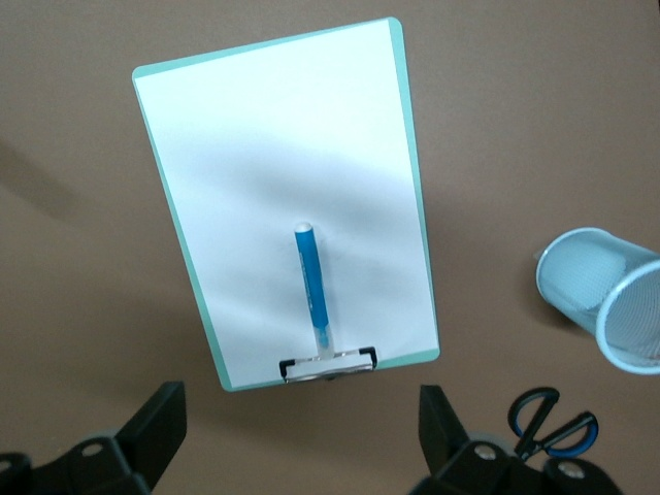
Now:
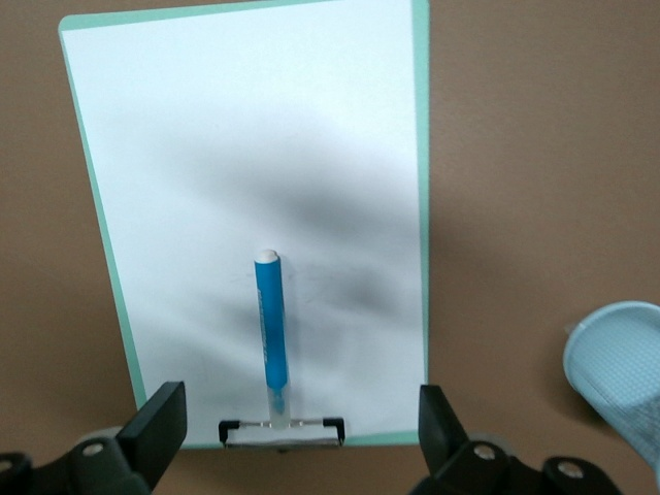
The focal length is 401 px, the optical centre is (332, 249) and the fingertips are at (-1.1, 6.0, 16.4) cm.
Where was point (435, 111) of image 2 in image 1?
[416, 103]
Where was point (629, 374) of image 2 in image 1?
[588, 284]
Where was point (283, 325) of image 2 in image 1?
[321, 278]
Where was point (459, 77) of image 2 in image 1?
[430, 76]
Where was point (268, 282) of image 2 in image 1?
[306, 245]
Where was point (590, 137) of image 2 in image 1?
[533, 108]
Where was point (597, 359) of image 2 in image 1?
[562, 275]
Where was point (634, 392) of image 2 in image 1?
[594, 297]
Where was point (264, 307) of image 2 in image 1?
[305, 266]
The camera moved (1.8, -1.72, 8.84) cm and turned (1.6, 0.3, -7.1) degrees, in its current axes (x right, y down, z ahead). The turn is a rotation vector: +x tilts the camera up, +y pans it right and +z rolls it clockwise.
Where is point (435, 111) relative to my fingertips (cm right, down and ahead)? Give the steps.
In image 1: (416, 103)
Lens distortion: small, but there's too little parallax to triangulate reliably
Depth by eye ≈ 24.7 cm
Right of the camera = (x − centre x) × depth ÷ focal length = (435 − 332) × 24.7 ÷ 401 = 6.3 cm
Down from the camera = (y − centre y) × depth ÷ focal length = (111 − 249) × 24.7 ÷ 401 = -8.5 cm
From the fingertips = (right, down, depth) − fingertips = (6.3, -8.5, 24.7) − (-1.1, 6.0, 16.4) = (7.4, -14.5, 8.3) cm
Between the fingers? no
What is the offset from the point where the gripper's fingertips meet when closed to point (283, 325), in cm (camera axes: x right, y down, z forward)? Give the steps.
In image 1: (321, 278)
Lens distortion: small
Without the rotation = (321, 278) rotated by (-1.6, -0.3, 7.1) degrees = (315, 288)
Parallax in y = 288 − 325 = -37 px
Pixels from centre = 288 − 249 = 39 px
Depth = (focal length × move down − pixels from centre × move ahead) ÷ parallax = (401 × (-1.72) − 39 × 8.84) ÷ (-37) = (-689.72 − 344.76) ÷ (-37) = -1034.48 ÷ (-37) = 28.0 cm
Right of the camera = (x − centre x) × depth ÷ focal length = (283 − 332) × 28.0 ÷ 401 = -3.4 cm
Down from the camera = (y − centre y) × depth ÷ focal length = (325 − 249) × 28.0 ÷ 401 = 5.3 cm
From the fingertips = (right, down, depth) − fingertips = (-3.4, 5.3, 28.0) − (-1.1, 6.0, 16.4) = (-2.3, -0.7, 11.6) cm
Between the fingers? no
